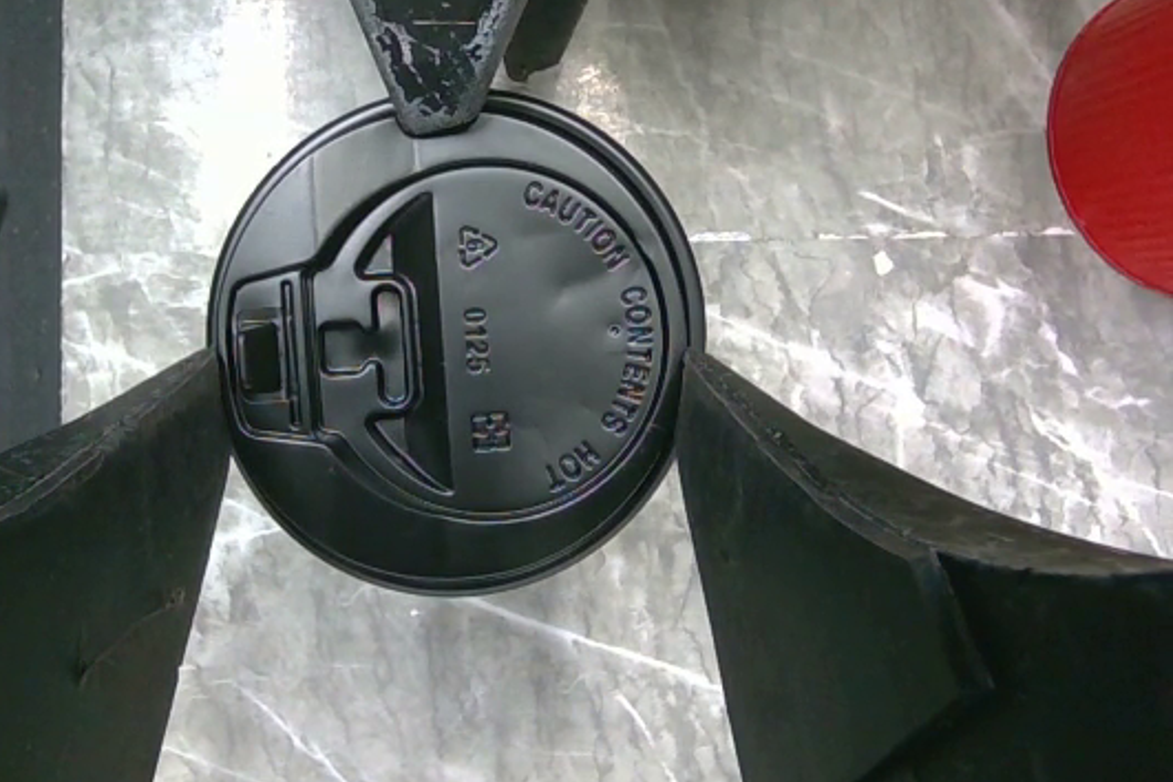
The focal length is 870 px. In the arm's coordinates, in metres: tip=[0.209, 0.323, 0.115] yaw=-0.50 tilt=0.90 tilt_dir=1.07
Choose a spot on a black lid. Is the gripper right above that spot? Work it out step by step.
Black lid: at (453, 316)
Spot straight below the gripper: (451, 374)
Offset right in the image: about 0.001 m
Offset up in the image: about 0.010 m
Image right, in the arm's axes = (cos(yaw), sin(yaw)) = (cos(-0.50), sin(-0.50)) = (0.878, -0.479)
Image up, in the arm's axes = (-sin(yaw), cos(yaw)) = (0.479, 0.878)
Move = offset right * image right + offset up * image up = 0.001 * (0.878, -0.479) + 0.010 * (0.479, 0.878) = (0.006, 0.008) m
Target = tip + move = (0.209, 0.323) + (0.006, 0.008) = (0.215, 0.331) m
Distance to move = sqrt(0.006^2 + 0.008^2) = 0.010 m
Lined up (within 0.02 m)? 0.010 < 0.02, so yes
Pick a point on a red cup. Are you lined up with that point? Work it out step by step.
Red cup: at (1112, 96)
Spot straight below the gripper: (451, 374)
Offset right in the image: about 0.184 m
Offset up in the image: about 0.070 m
Image right, in the arm's axes = (cos(yaw), sin(yaw)) = (cos(-0.50), sin(-0.50)) = (0.878, -0.479)
Image up, in the arm's axes = (-sin(yaw), cos(yaw)) = (0.479, 0.878)
Move = offset right * image right + offset up * image up = 0.184 * (0.878, -0.479) + 0.070 * (0.479, 0.878) = (0.195, -0.027) m
Target = tip + move = (0.209, 0.323) + (0.195, -0.027) = (0.404, 0.296) m
Distance to move = sqrt(0.195^2 + (-0.027)^2) = 0.197 m
Lined up (within 0.02 m)? 0.197 >= 0.02, so no
